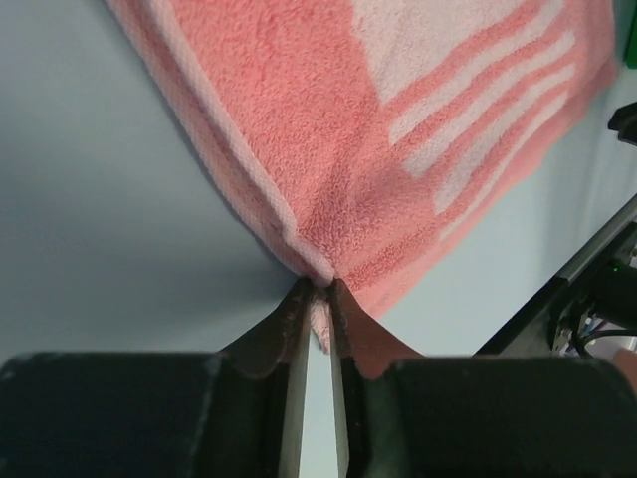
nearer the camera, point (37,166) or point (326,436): point (37,166)
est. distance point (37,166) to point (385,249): 12.4 cm
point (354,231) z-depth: 15.1 cm
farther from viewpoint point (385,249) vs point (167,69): point (385,249)
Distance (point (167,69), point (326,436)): 18.2 cm
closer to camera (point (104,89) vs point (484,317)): point (104,89)
